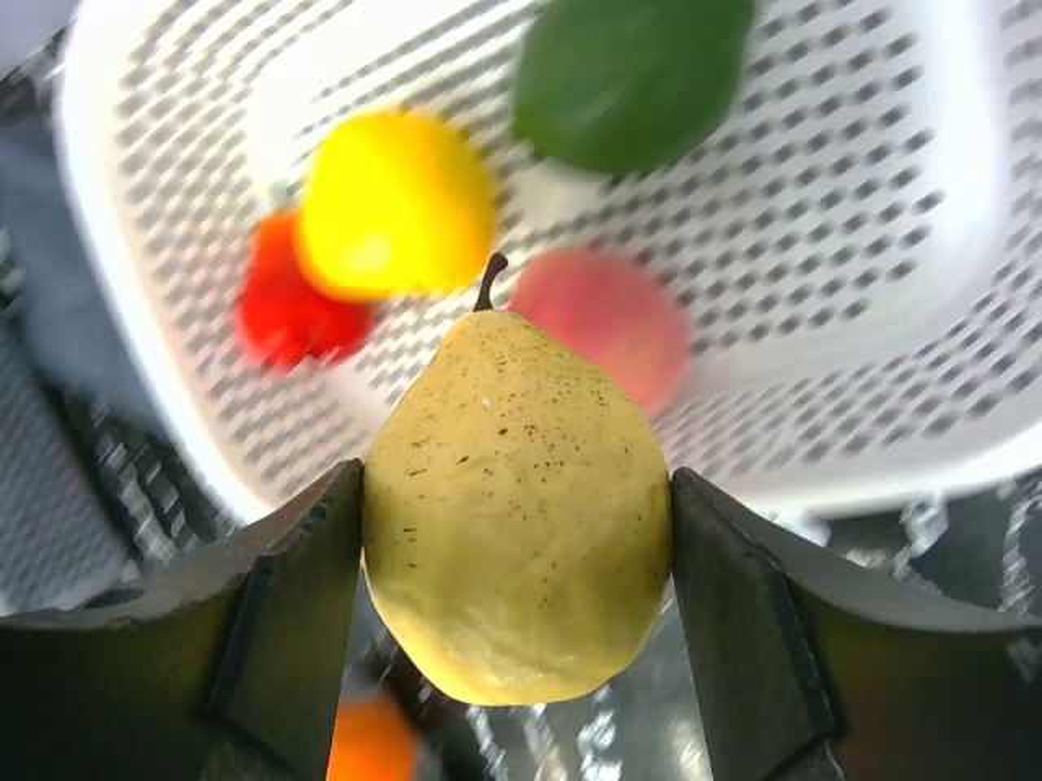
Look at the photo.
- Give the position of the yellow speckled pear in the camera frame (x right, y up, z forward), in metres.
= (-0.002, -0.021, 0.121)
